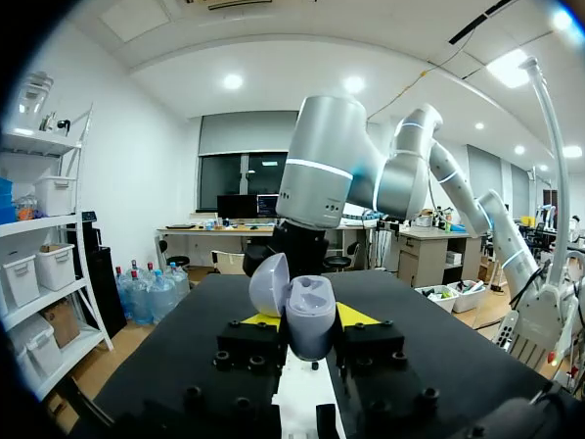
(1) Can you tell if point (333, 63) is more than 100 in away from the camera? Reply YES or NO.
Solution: NO
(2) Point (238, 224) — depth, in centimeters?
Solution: Roughly 269.6 cm.
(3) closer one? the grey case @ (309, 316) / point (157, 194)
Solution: Going with the grey case @ (309, 316).
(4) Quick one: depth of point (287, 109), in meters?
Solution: Estimated at 2.875 m.
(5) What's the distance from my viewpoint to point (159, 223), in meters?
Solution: Looks like 2.371 m.
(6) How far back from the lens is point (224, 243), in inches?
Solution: Roughly 117.4 in.
